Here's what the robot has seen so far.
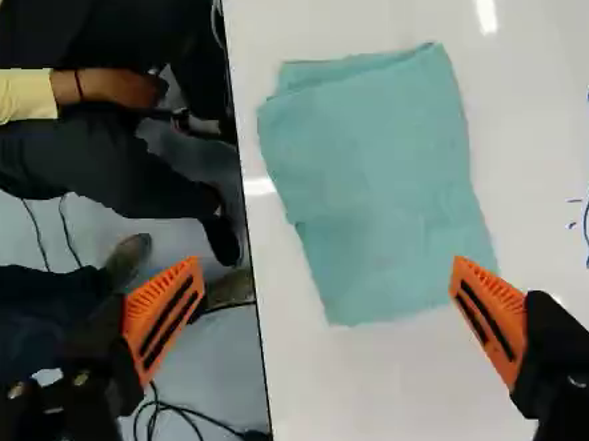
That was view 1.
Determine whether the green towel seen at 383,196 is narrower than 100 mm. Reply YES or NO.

NO

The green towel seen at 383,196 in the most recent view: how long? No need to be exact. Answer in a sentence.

Judging from the image, the green towel seen at 383,196 in the most recent view is about 242 mm long.

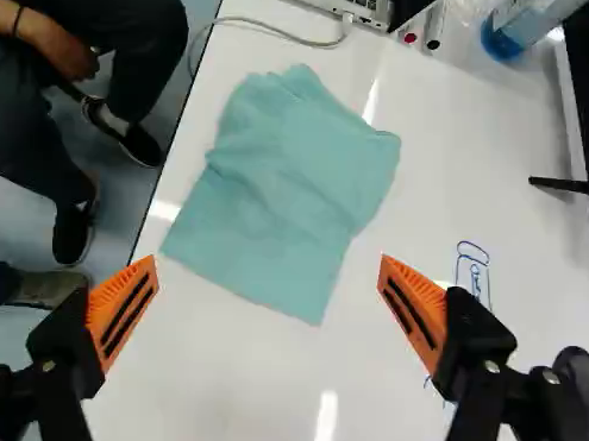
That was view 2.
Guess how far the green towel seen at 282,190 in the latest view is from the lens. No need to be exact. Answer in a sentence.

The range from the camera to the green towel seen at 282,190 in the latest view is 275 mm.

